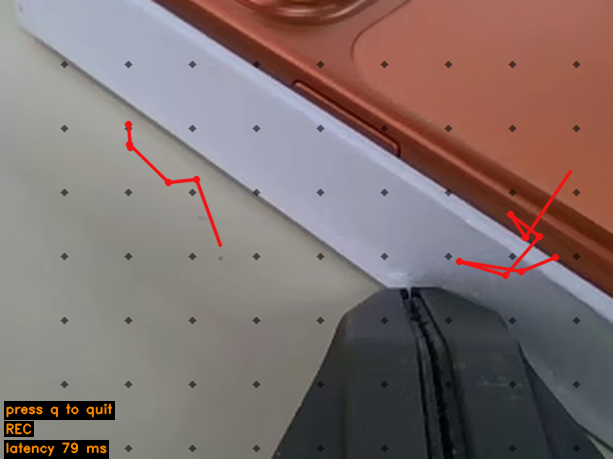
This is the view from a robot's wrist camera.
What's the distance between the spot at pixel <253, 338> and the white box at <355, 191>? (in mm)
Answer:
23
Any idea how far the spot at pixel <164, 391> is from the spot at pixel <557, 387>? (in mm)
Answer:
46
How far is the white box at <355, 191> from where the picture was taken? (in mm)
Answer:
96
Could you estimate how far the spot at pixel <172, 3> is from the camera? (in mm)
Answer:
107
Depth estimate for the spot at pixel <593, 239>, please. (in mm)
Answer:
87
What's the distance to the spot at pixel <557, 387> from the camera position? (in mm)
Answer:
93
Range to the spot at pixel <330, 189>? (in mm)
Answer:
99
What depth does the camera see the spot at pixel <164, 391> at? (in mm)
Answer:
94
